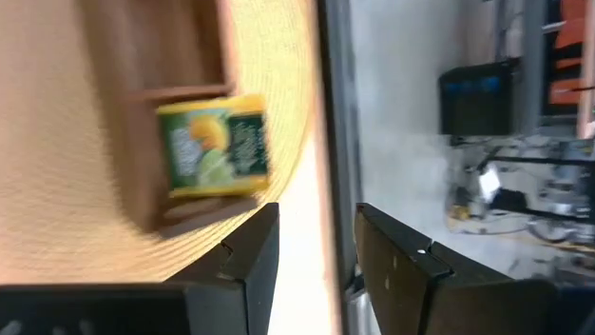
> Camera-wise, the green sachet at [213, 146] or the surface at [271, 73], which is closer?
green sachet at [213, 146]
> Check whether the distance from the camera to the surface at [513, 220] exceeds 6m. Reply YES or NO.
NO
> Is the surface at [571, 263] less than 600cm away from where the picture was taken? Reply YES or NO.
YES
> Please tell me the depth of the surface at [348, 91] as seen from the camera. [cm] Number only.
34.2
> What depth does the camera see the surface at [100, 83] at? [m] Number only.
0.197
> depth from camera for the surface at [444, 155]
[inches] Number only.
94.5
